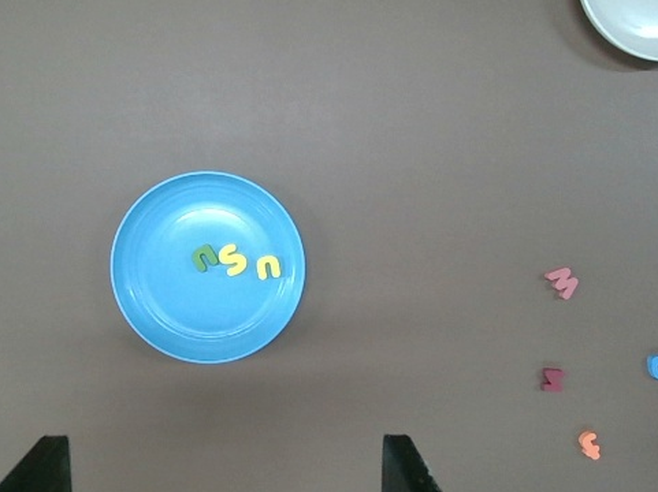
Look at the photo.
Q1. By how much should the gripper move forward to bring its tips level with the blue plate at (x=162, y=310)? No need to be exact.
A1. approximately 392 millimeters

Q2. To get my fingers lined up with the blue plate at (x=162, y=310), which way and how far do I move sideways? No need to be exact.
A2. left by 95 millimeters

